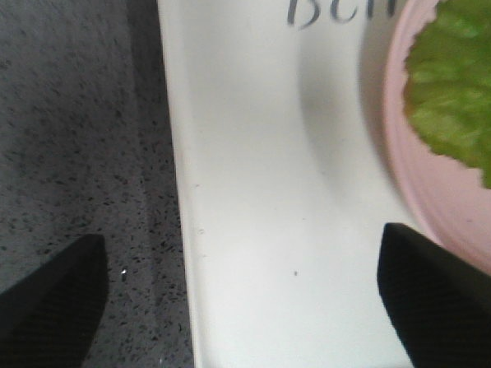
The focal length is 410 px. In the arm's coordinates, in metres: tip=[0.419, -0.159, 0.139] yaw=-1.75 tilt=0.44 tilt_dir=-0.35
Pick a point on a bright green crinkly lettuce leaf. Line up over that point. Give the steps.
Bright green crinkly lettuce leaf: at (459, 63)
Spot straight below the gripper: (225, 225)
Error right in the image ≈ 0.107 m
Error up in the image ≈ 0.076 m
Image right, in the arm's axes = (cos(yaw), sin(yaw)) = (cos(-1.75), sin(-1.75)) = (-0.178, -0.984)
Image up, in the arm's axes = (-sin(yaw), cos(yaw)) = (0.984, -0.178)
Move = error right × image right + error up × image up = 0.107 × (-0.178, -0.984) + 0.076 × (0.984, -0.178) = (0.056, -0.119) m
Target = tip + move = (0.419, -0.159) + (0.056, -0.119) = (0.475, -0.278) m
Distance to move = √(0.056² + (-0.119)²) = 0.132 m
Lined up before the move (within 0.02 m)? 0.132 ≥ 0.02, so no
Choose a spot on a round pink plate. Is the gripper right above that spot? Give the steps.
Round pink plate: at (462, 216)
Spot straight below the gripper: (225, 225)
Error right in the image ≈ 0.113 m
Error up in the image ≈ 0.005 m
Image right, in the arm's axes = (cos(yaw), sin(yaw)) = (cos(-1.75), sin(-1.75)) = (-0.178, -0.984)
Image up, in the arm's axes = (-sin(yaw), cos(yaw)) = (0.984, -0.178)
Move = error right × image right + error up × image up = 0.113 × (-0.178, -0.984) + 0.005 × (0.984, -0.178) = (-0.015, -0.112) m
Target = tip + move = (0.419, -0.159) + (-0.015, -0.112) = (0.404, -0.271) m
Distance to move = √((-0.015)² + (-0.112)²) = 0.113 m
Lined up (within 0.02 m)? 0.113 ≥ 0.02, so no
